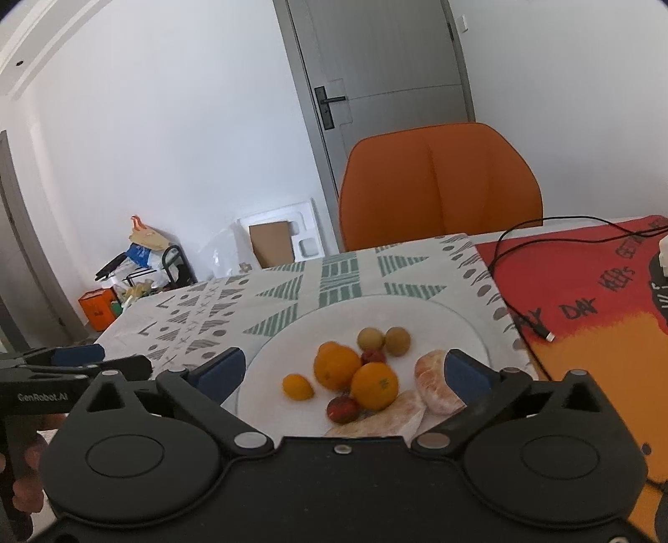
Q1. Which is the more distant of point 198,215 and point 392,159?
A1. Point 198,215.

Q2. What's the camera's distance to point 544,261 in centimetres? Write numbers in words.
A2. Thirty-seven centimetres.

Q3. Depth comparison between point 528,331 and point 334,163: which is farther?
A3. Point 334,163.

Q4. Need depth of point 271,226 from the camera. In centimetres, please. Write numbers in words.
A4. One hundred sixty-nine centimetres.

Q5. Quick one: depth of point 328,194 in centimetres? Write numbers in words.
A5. One hundred sixty-four centimetres.

